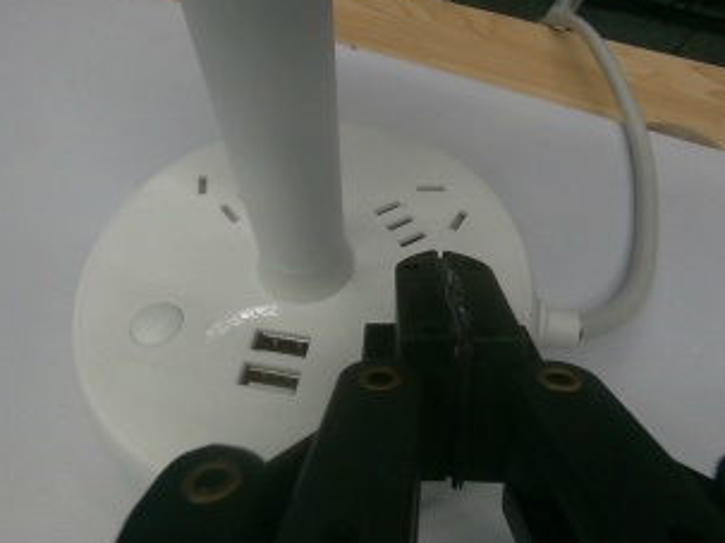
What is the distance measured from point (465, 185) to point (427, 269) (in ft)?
0.193

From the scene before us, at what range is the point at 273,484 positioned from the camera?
62 millimetres

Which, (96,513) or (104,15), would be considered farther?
(104,15)

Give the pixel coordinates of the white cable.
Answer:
(637, 185)

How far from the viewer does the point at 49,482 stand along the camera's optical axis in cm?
13.3

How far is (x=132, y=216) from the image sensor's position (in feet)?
0.474

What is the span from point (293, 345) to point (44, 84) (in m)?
0.190

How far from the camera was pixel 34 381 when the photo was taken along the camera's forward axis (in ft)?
0.488

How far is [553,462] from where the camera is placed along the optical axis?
60 millimetres

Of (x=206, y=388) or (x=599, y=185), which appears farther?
(x=599, y=185)

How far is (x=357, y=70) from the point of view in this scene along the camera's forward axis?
0.767ft

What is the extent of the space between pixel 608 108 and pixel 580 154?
6.7 centimetres

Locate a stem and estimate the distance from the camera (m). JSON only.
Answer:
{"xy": [269, 127], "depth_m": 0.089}

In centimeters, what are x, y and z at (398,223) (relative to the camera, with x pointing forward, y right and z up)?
(14.0, 1.0, 1.3)

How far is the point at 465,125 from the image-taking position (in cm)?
21.1

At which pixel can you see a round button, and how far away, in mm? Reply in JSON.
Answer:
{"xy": [154, 326], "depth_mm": 124}

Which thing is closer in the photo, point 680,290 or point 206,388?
point 206,388

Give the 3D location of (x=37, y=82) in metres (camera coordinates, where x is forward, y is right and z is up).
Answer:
(0.230, -0.140, 0.082)

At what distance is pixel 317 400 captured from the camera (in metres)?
0.112

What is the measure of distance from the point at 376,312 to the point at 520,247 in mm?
44
